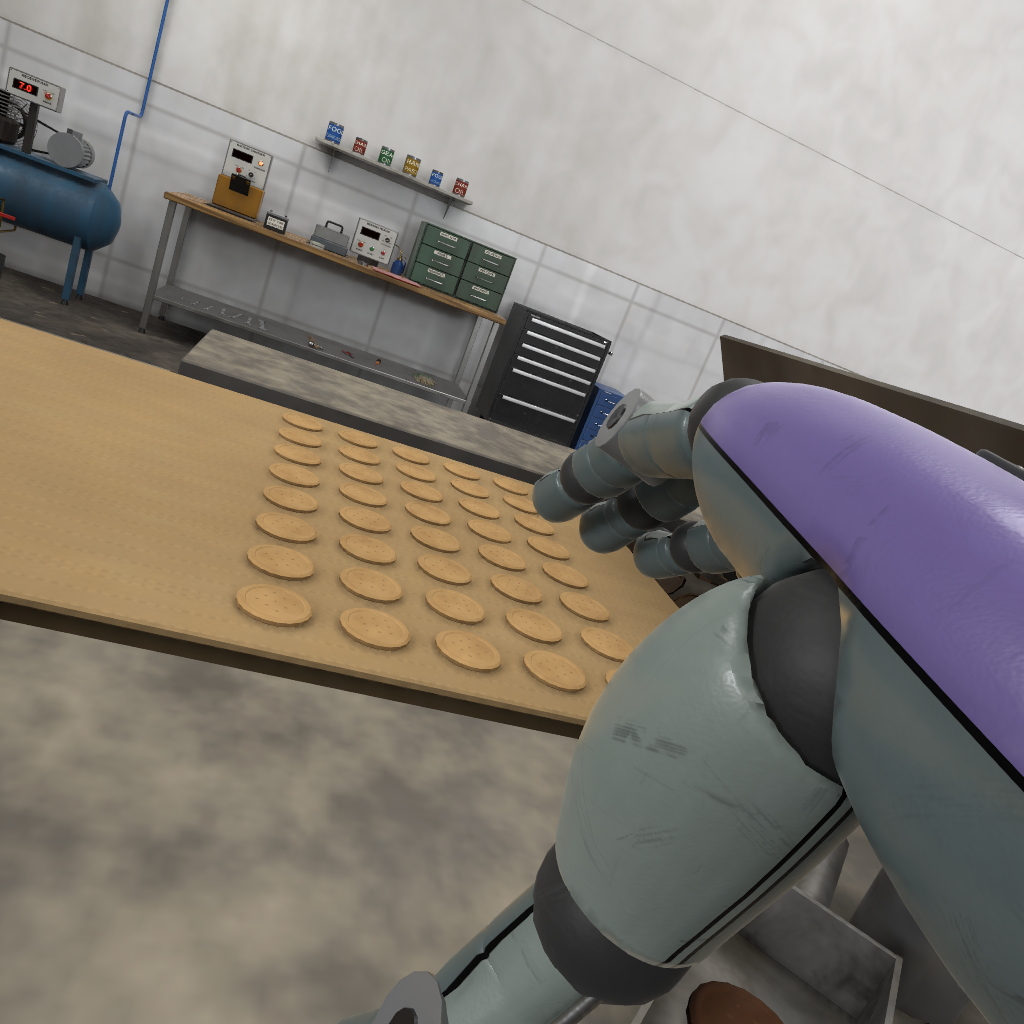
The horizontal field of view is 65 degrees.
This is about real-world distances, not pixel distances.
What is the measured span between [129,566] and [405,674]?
0.674 feet

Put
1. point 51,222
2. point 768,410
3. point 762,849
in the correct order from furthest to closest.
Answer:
point 51,222 → point 768,410 → point 762,849

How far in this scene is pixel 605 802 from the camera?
90mm

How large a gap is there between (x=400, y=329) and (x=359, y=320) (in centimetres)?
30.4

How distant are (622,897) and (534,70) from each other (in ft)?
20.392

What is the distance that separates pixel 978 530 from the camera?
71 millimetres

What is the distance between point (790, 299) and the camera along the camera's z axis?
21.190ft

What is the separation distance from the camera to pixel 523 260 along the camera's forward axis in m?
5.915

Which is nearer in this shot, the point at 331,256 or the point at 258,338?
the point at 331,256

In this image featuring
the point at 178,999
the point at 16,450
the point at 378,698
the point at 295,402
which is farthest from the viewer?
the point at 295,402

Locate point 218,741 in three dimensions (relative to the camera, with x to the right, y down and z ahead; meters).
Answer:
(-0.155, 0.121, 0.420)

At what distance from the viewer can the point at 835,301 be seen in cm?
654.4

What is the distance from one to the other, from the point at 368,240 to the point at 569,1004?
18.402ft

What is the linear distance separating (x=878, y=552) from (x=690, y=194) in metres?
6.522

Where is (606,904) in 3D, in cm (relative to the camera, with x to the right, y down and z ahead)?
(1.1, 4.6, 9.3)

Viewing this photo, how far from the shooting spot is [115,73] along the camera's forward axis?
196.97 inches

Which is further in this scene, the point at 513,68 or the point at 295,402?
the point at 513,68

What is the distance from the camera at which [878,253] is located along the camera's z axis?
21.229ft

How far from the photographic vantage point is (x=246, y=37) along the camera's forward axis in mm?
5081

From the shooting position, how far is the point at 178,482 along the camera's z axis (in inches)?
28.30

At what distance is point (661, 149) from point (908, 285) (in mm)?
2465

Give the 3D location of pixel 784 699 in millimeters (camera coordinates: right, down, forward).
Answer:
(27, 18, 78)

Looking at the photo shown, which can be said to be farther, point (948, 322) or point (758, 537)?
point (948, 322)
